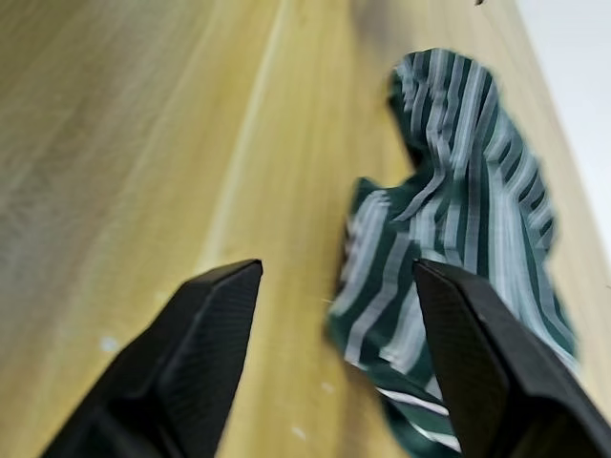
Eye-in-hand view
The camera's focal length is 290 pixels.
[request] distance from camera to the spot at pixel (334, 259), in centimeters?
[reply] 18 centimeters
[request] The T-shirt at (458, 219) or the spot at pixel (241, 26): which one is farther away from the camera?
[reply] The T-shirt at (458, 219)
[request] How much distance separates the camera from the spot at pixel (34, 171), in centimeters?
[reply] 11 centimeters
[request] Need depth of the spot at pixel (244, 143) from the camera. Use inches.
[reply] 7 inches
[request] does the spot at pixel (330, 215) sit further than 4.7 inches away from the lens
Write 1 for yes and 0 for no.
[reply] 1
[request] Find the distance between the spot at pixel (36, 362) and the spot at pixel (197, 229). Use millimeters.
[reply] 73 millimeters
